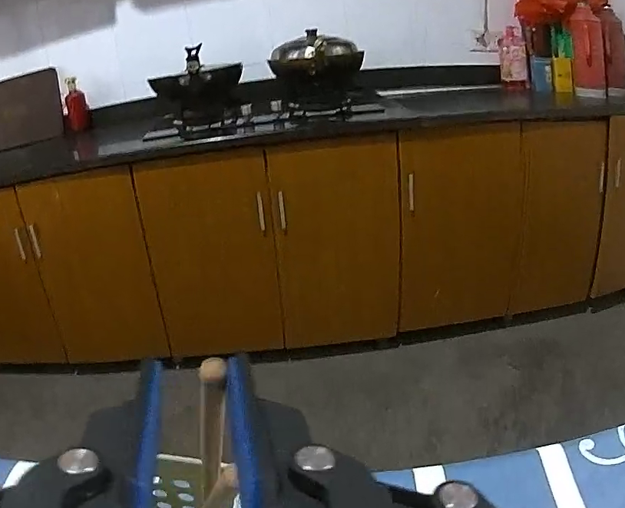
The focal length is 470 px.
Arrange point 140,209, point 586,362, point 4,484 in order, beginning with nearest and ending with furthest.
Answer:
point 4,484, point 140,209, point 586,362

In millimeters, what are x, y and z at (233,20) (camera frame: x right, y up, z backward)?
(-259, 877, -1605)

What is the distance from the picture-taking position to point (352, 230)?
138.8 centimetres

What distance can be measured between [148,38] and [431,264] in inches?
51.25

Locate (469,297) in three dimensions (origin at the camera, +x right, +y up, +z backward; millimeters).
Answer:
(538, -141, -1536)

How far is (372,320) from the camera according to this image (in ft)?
5.042

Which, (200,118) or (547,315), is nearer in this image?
(200,118)

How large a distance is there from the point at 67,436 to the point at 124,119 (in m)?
1.196

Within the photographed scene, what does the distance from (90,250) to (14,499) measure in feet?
4.602

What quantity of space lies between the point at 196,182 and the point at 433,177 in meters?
0.684

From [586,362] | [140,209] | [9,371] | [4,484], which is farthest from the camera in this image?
[9,371]

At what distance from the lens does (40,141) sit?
62.84 inches

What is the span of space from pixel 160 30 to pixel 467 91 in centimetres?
118.2

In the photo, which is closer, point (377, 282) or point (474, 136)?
point (474, 136)

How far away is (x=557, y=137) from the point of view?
1.339m

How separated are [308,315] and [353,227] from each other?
323 millimetres

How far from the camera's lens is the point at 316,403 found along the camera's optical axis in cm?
136.7

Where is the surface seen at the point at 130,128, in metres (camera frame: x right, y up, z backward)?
(-0.618, 0.443, -1.517)

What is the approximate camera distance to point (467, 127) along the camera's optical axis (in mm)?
1301

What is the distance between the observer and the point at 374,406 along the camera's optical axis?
133.9cm

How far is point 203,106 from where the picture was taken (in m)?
1.406

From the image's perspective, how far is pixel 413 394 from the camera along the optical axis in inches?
54.04
